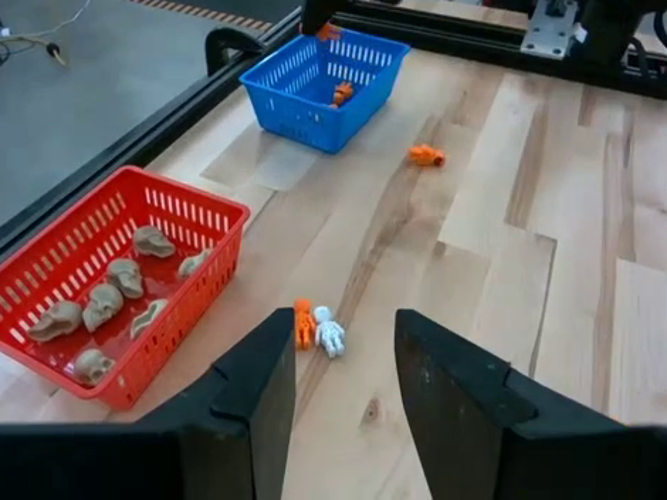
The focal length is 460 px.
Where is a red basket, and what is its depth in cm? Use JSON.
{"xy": [53, 270], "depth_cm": 30.5}
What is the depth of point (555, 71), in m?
0.538
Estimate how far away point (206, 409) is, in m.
0.061
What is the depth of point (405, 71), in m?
0.552
